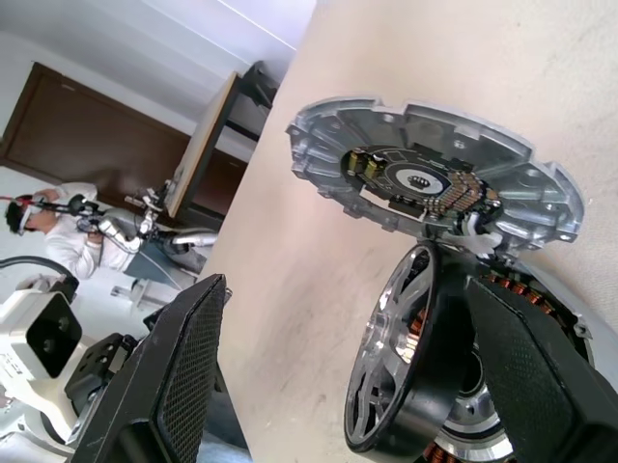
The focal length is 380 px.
Tell me how far into the scene the point at (557, 406) sits, measured from the camera.
A. 66mm
B. 42mm
A
Tell me how far into the scene the point at (94, 446) sits, measured from the camera.
A. 36mm
B. 58mm
C. 22mm
D. 93mm
B
Tell me how far into the scene the point at (206, 336) sits, measured from the camera.
A. 48mm
B. 89mm
B
Tell me how far into the scene the point at (320, 325) sits, measured from the camera.
A. 436mm
B. 180mm
C. 280mm
C
Tell me how far into the scene the point at (271, 447) sits, measured from the camera.
A. 279mm
B. 180mm
A
Tell me how far into the scene the point at (323, 382) sits, measured from the camera.
A. 154mm
B. 418mm
C. 93mm
D. 254mm
D
